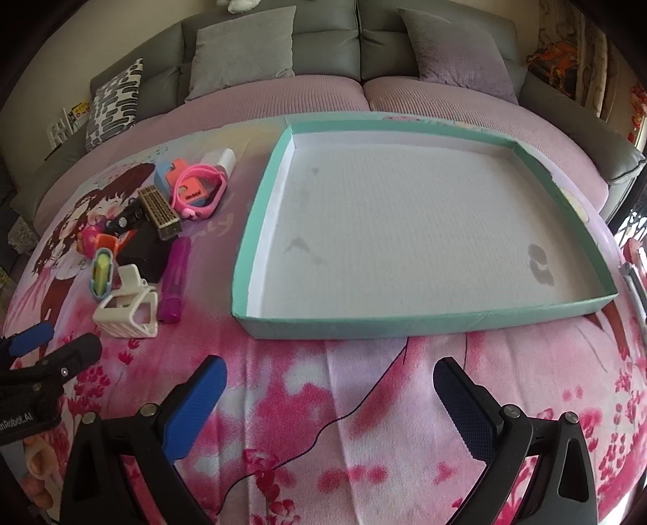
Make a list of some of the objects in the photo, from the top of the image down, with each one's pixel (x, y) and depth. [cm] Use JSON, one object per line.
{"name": "pink wristband", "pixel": [218, 177], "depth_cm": 21.9}
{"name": "shallow teal box", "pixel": [355, 229], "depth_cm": 17.9}
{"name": "purple marker", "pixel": [170, 308], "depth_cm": 14.7}

